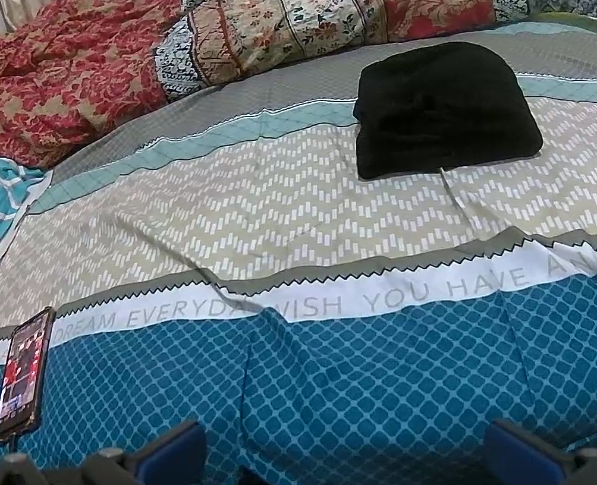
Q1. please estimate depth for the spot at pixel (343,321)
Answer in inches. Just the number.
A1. 12.9

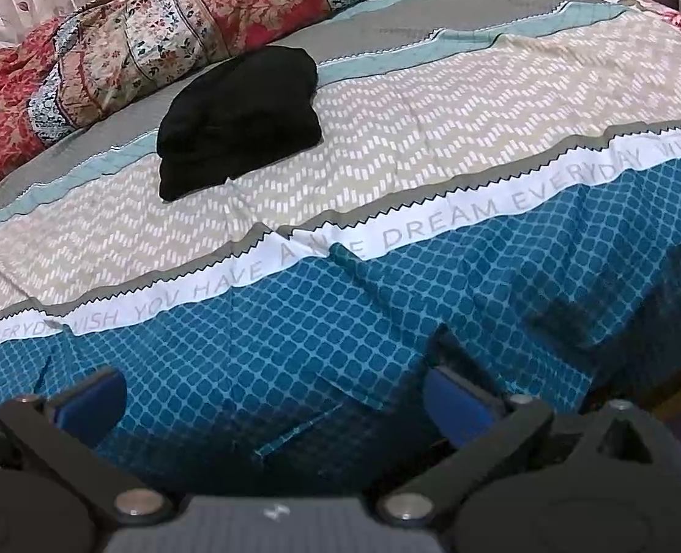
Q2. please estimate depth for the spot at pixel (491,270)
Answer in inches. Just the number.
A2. 11.6

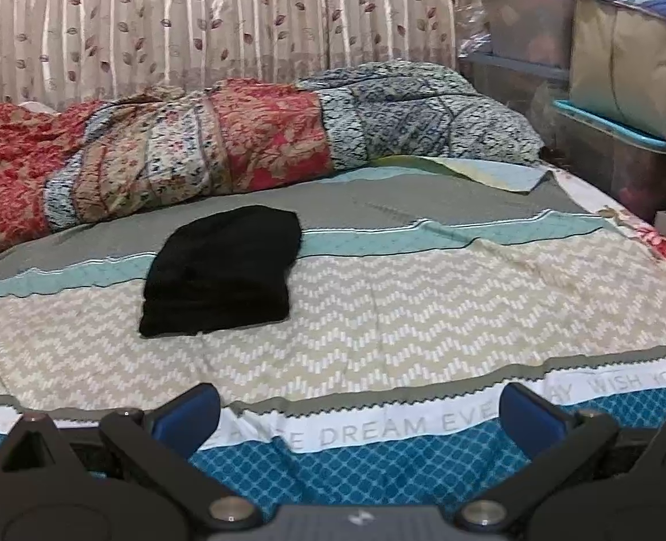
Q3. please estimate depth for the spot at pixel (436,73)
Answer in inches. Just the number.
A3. 42.5

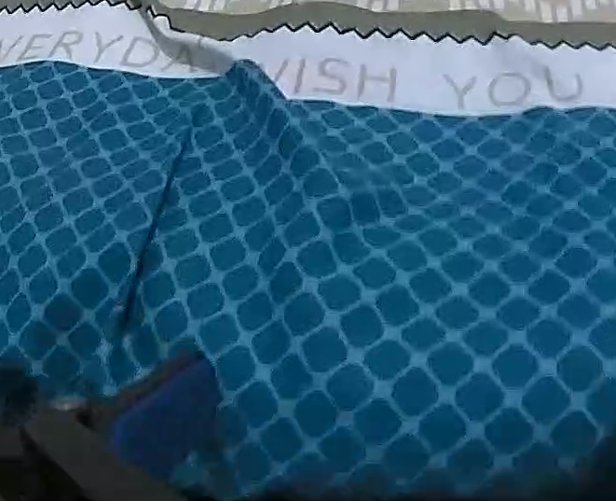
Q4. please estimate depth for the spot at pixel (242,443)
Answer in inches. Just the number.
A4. 7.0

